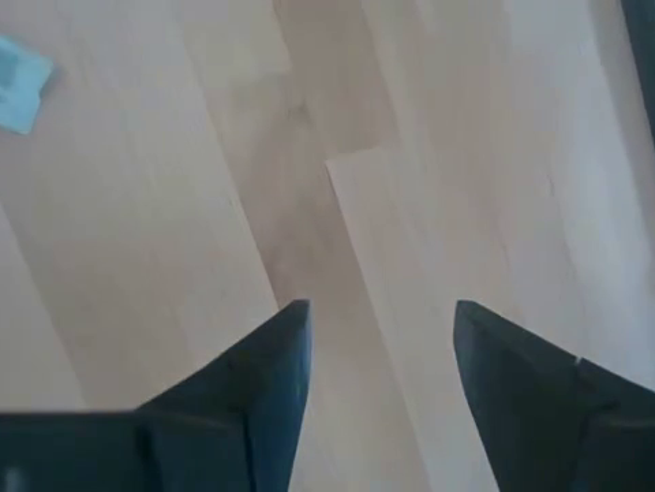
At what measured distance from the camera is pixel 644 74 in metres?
0.300

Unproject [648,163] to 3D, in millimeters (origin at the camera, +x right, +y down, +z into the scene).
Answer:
(226, -58, 304)

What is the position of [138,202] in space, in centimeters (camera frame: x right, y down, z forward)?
(-8.4, -1.9, 19.8)

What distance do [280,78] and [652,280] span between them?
289mm

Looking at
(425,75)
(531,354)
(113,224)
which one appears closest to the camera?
(531,354)

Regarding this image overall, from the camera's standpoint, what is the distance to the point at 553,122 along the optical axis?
275 millimetres

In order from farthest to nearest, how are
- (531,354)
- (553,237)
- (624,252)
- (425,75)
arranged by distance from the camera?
(624,252) > (553,237) > (425,75) > (531,354)

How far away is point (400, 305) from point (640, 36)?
0.841 feet

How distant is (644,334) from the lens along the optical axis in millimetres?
306

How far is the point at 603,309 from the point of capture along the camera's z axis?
0.292 metres

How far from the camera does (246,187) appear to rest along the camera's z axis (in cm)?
21.3

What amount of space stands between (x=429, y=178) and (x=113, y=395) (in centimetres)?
18.9

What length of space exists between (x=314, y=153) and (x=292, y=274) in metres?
0.061

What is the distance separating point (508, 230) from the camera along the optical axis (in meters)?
0.265

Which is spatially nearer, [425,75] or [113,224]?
[113,224]

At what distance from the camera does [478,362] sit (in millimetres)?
88

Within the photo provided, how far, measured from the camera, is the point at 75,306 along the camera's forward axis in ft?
0.626

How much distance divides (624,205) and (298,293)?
0.773 ft

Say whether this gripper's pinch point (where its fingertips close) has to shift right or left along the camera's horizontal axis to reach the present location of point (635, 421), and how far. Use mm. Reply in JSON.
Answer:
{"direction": "right", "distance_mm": 23}

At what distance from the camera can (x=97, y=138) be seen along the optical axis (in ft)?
0.631

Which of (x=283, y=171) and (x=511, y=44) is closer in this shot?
(x=283, y=171)

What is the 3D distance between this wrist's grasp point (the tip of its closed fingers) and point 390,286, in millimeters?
133

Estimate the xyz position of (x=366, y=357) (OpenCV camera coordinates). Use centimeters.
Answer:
(2.1, 5.9, 23.6)

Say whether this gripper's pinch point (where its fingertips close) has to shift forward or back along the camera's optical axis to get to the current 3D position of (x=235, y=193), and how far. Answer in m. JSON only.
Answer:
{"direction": "forward", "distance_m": 0.103}

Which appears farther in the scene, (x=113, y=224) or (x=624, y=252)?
(x=624, y=252)

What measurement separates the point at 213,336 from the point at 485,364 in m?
0.152

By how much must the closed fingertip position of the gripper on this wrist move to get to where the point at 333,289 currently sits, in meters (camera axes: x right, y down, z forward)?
(-0.010, 0.004, 0.120)
